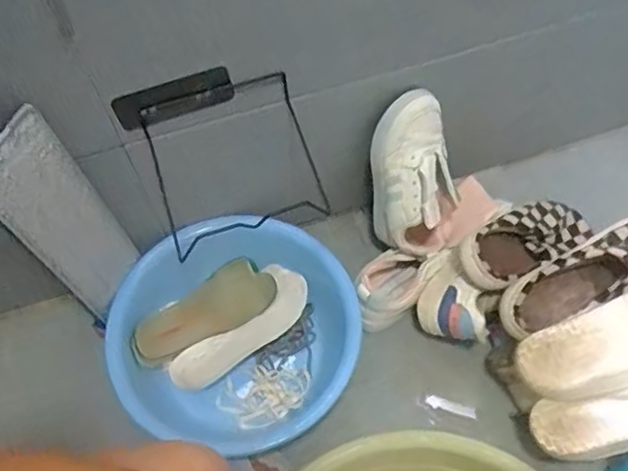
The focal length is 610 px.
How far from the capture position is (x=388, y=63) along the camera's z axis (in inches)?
30.62

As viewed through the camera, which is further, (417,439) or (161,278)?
(161,278)

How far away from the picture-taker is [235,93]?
712mm

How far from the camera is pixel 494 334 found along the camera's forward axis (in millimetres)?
861

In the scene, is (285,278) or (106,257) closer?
(106,257)

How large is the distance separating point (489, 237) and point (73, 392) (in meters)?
0.647

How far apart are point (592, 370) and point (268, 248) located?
0.456 metres

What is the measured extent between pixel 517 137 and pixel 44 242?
0.730 meters

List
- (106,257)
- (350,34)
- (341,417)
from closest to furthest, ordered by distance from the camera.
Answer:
(350,34), (106,257), (341,417)

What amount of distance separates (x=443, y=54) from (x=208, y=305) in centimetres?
47.6

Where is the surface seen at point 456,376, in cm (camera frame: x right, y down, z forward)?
(20.0, 19.9, 86.6)

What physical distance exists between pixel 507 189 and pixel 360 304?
38.2cm

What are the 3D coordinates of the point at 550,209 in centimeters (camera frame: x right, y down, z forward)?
(34.4, -3.8, 89.8)

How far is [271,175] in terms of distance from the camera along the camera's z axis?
84.6 centimetres

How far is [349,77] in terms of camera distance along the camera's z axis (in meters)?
0.769

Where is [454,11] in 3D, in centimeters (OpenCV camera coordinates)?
(17.4, -27.7, 76.0)

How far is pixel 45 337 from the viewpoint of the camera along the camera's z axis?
88.7cm

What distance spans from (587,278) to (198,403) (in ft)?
1.790

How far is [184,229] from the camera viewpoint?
2.874ft

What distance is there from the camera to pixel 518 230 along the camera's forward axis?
2.761 feet

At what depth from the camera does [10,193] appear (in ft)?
2.020

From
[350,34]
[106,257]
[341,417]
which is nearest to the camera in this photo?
[350,34]

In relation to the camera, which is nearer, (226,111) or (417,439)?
(417,439)
